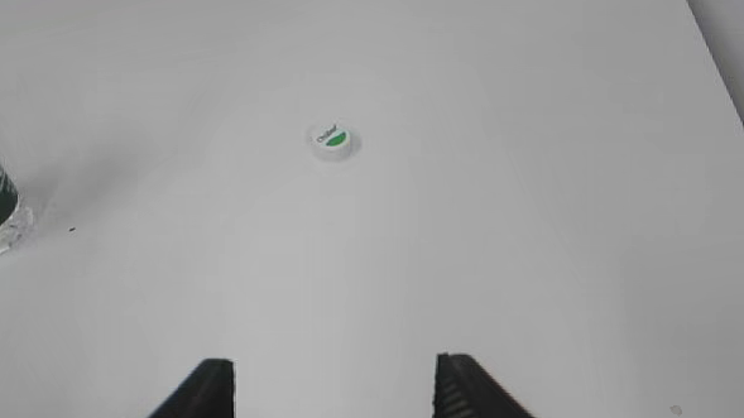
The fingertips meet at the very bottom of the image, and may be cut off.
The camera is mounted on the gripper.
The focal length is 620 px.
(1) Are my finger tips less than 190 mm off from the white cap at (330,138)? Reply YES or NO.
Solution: NO
